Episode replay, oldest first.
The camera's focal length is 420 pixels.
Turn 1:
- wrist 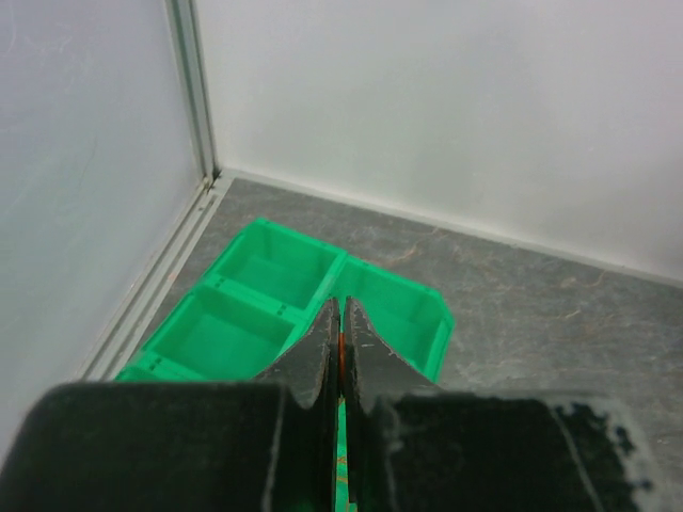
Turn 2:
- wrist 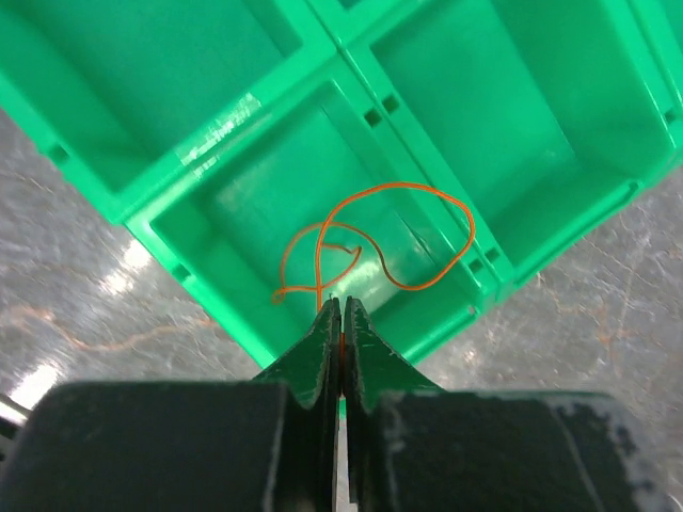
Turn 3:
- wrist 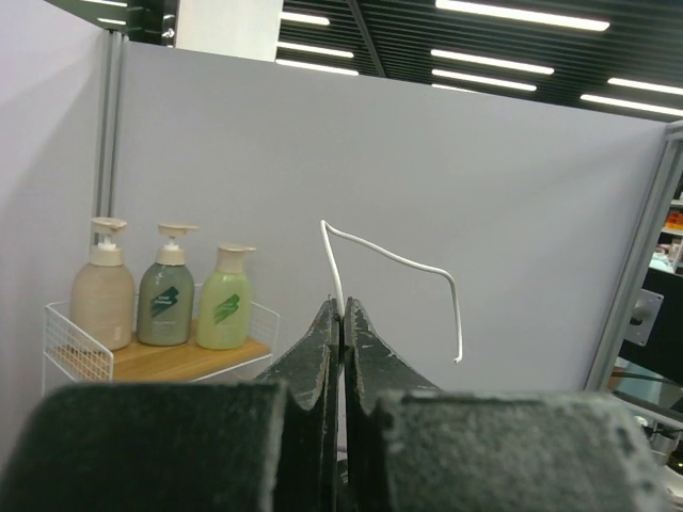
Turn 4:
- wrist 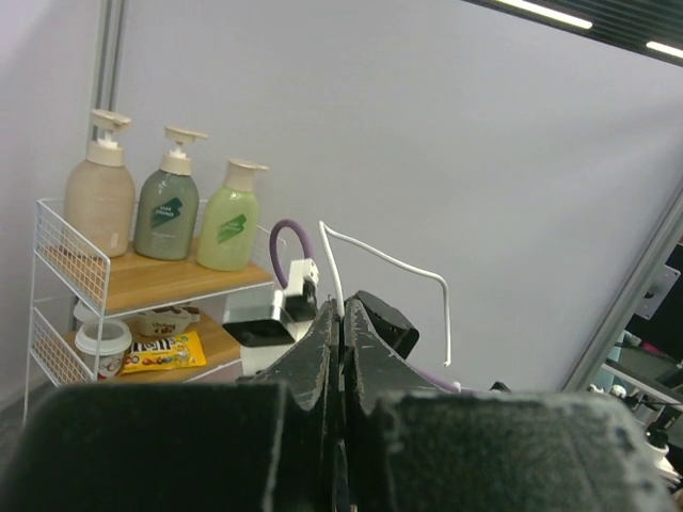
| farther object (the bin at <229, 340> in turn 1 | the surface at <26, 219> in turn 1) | The bin at <229, 340> in turn 1 |
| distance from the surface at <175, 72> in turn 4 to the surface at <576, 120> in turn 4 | 69.0cm |
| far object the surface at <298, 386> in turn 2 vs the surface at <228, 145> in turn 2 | The surface at <228, 145> in turn 2 |
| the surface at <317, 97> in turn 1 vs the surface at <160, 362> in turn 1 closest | The surface at <160, 362> in turn 1 |
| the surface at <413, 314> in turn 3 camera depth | 78.9cm |
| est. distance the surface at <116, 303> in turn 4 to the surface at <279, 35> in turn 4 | 49.9cm |
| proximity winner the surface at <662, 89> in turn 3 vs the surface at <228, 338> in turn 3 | The surface at <228, 338> in turn 3 |
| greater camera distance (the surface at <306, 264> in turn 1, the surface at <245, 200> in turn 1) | The surface at <245, 200> in turn 1 |
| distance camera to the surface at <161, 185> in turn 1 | 65.5cm |
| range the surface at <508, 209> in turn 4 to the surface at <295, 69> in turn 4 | 43.5cm |
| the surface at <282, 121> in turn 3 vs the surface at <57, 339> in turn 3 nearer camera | The surface at <57, 339> in turn 3 |
